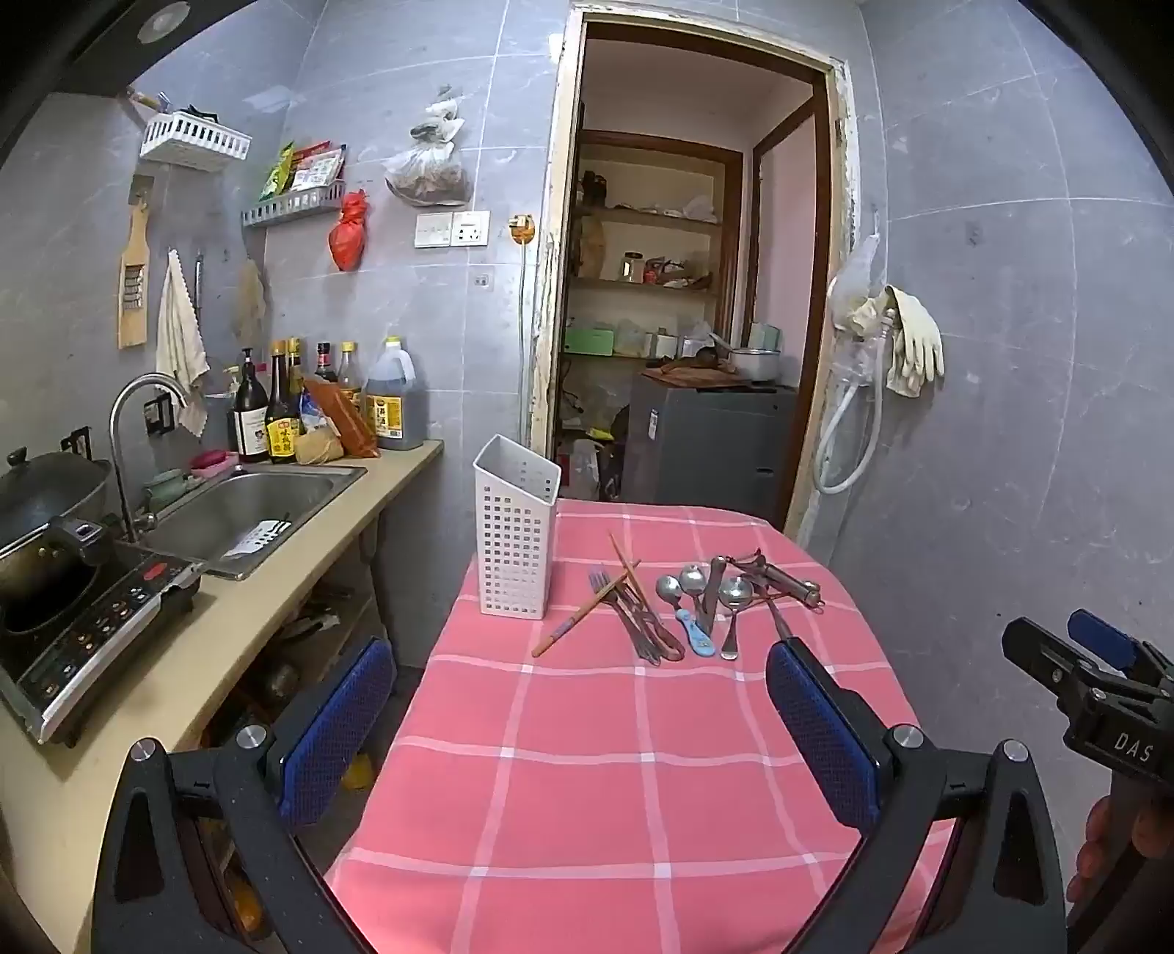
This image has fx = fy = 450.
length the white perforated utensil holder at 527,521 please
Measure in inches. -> ~7.5 in
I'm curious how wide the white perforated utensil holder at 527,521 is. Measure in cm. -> ~7.3 cm
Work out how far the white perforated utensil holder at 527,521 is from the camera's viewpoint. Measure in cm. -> ~42.5 cm
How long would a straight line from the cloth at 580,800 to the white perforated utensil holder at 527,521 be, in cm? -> ~25.3 cm
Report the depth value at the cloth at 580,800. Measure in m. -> ~0.257 m
